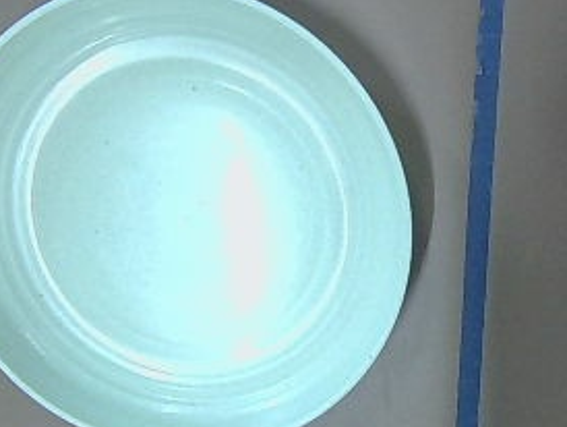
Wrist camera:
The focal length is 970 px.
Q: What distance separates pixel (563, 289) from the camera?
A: About 403 mm.
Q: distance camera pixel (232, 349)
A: Looks like 428 mm.
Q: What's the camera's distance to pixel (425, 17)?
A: It's roughly 388 mm from the lens.
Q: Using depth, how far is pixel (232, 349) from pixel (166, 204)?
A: About 69 mm.
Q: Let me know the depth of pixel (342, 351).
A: I'd say 407 mm.
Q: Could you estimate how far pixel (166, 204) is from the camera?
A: That's 420 mm.
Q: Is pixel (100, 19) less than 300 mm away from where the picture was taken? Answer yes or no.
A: no
